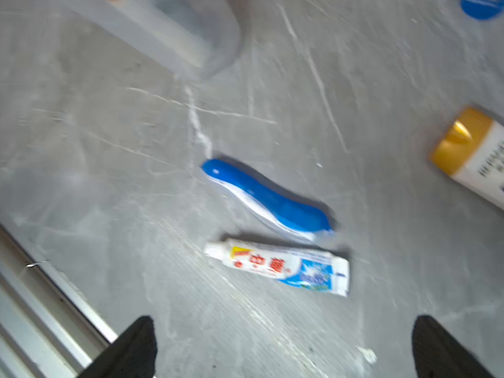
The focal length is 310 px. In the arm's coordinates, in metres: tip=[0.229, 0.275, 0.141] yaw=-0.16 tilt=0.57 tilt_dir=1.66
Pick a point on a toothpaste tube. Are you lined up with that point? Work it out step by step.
Toothpaste tube: at (303, 268)
Going straight down, the gripper lands at: (314, 249)
Offset right in the picture ≈ -0.007 m
Offset up in the picture ≈ -0.011 m
Picture right, in the arm's axes = (cos(yaw), sin(yaw)) = (cos(-0.16), sin(-0.16)) = (0.987, -0.159)
Picture up, in the arm's axes = (-sin(yaw), cos(yaw)) = (0.159, 0.987)
Move = offset right · picture right + offset up · picture up = -0.007 · (0.987, -0.159) + (-0.011) · (0.159, 0.987) = (-0.009, -0.010) m
New position = tip + move = (0.229, 0.275) + (-0.009, -0.010) = (0.220, 0.265) m
Distance to move = √((-0.009)² + (-0.010)²) = 0.013 m
Lined up (within 0.02 m)? 0.013 < 0.02, so yes
